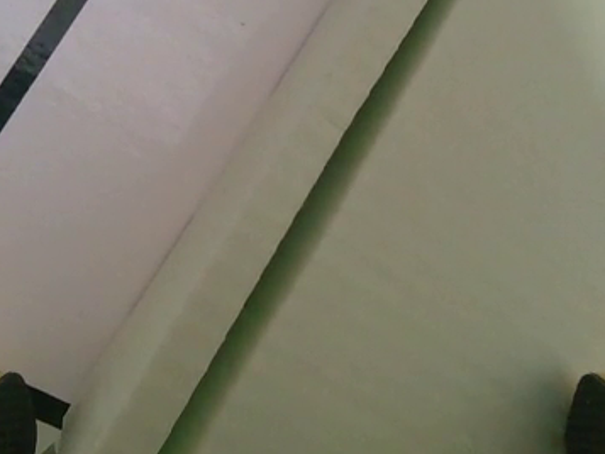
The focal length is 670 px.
When you look at this picture and think about how far things are from the camera, which would you say is nearer, the spot at pixel <222, 61> or the spot at pixel <334, 104>?
The spot at pixel <334, 104>.
what is distance of the spot at pixel <319, 424> to the camera
3.4 inches.
Give me the depth of the spot at pixel <55, 221>.
4.1 inches.
Depth of the spot at pixel <543, 349> from the viewer?
3.8 inches.
Where along the depth axis is the spot at pixel <517, 217>, counting from the camera?
3.7 inches.
How far into the scene is the spot at pixel <172, 85>, counting from the camera?
4.4 inches.
What distance separates the spot at pixel <543, 349> from the spot at pixel <172, 85>?
2.8 inches.
